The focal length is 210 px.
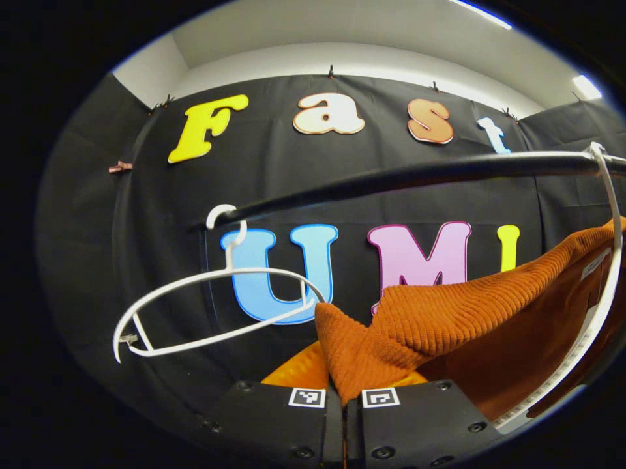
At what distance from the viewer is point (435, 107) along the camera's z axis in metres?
0.57

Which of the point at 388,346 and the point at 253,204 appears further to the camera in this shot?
the point at 253,204

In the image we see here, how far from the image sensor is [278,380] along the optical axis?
0.283 ft

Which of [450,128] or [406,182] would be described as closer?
[406,182]

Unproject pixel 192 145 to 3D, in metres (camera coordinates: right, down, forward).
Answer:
(-0.428, -0.341, 0.571)

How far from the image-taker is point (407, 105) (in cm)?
58.0

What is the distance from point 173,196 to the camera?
0.56m

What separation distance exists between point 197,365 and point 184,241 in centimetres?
51.4

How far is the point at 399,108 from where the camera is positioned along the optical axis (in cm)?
58.2

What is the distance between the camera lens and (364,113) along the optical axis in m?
0.58

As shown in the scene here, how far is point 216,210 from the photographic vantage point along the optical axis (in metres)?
0.23

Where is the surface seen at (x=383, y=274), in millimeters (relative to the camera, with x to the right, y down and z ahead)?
(190, 125, 533)

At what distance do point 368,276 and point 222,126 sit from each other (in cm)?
72.1

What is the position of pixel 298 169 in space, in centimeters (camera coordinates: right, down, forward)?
(-4.6, -20.9, 56.3)

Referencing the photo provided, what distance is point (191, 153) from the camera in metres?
0.57

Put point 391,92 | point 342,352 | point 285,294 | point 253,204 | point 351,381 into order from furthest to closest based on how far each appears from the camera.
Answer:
point 391,92, point 285,294, point 253,204, point 342,352, point 351,381

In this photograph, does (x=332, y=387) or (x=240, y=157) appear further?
(x=240, y=157)

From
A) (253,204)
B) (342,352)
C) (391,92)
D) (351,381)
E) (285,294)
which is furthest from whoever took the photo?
(391,92)

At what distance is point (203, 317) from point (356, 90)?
3.393ft

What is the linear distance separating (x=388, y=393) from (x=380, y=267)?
500 millimetres

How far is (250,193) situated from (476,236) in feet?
2.38

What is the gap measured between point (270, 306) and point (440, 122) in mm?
909

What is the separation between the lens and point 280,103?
1.953 feet
